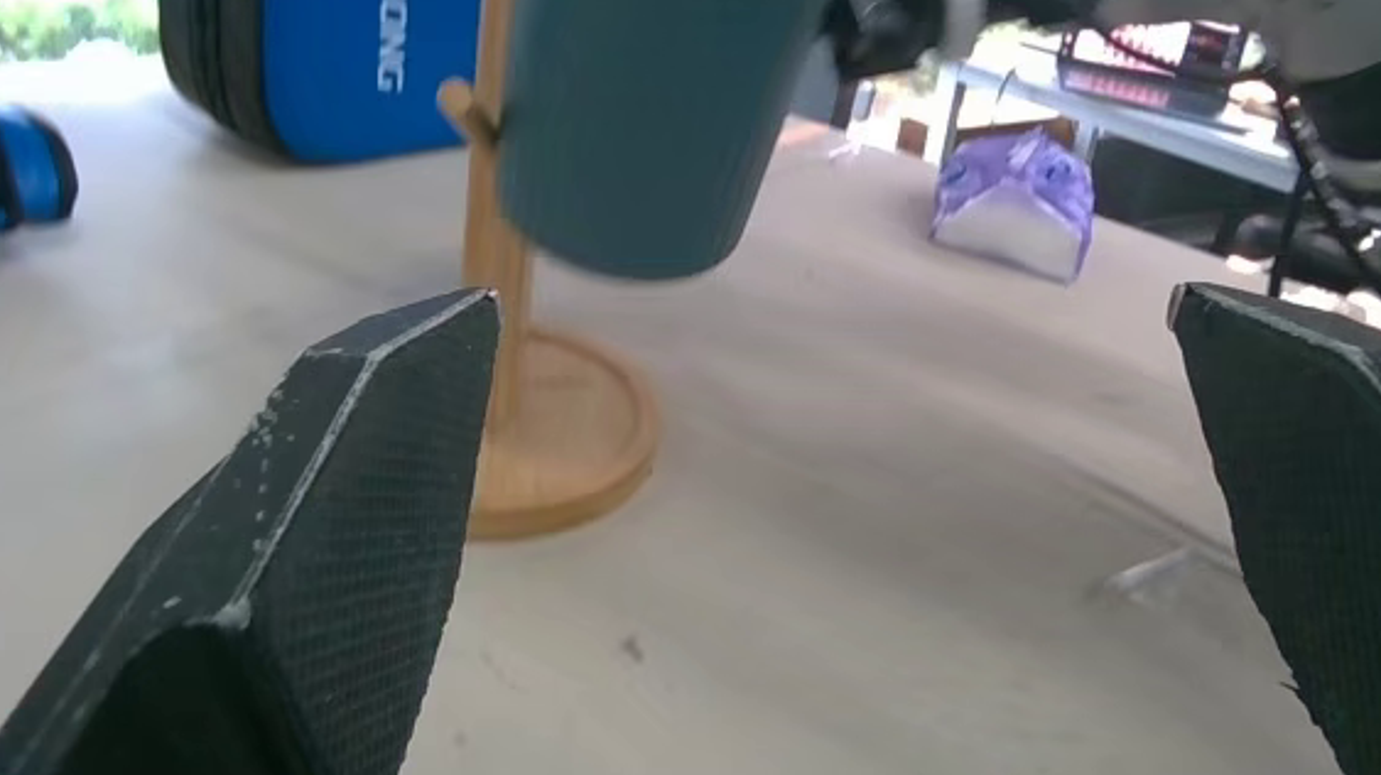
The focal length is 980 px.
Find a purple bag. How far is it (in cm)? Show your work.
Position in the image: (1014, 194)
Edge pixels: (940, 171), (1093, 219)
Apparent size = sqrt((1093 - 940)^2 + (219 - 171)^2) = 160 px
Physical size ≈ 10.4 cm
Distance from the camera = focal length * physical size / apparent size = 980 * 10.4 / 160 = 63.7 cm
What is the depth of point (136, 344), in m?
0.34
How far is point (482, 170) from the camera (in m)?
0.30
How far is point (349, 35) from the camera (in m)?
0.49
